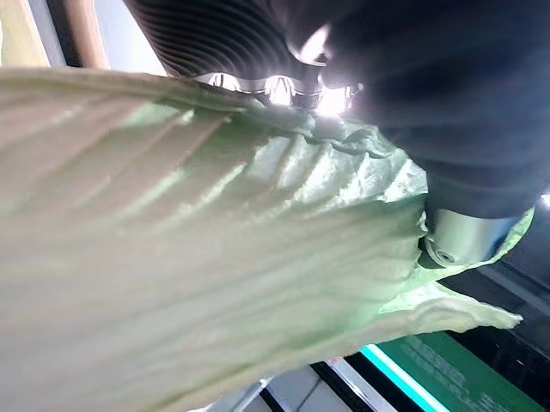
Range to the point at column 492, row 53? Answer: 37 mm
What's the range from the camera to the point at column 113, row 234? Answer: 65 mm
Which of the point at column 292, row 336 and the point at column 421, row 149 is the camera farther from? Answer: The point at column 292, row 336
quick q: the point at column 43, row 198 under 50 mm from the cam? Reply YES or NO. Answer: NO
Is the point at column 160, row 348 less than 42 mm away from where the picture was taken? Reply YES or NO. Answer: NO
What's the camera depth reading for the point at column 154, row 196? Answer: 68 mm
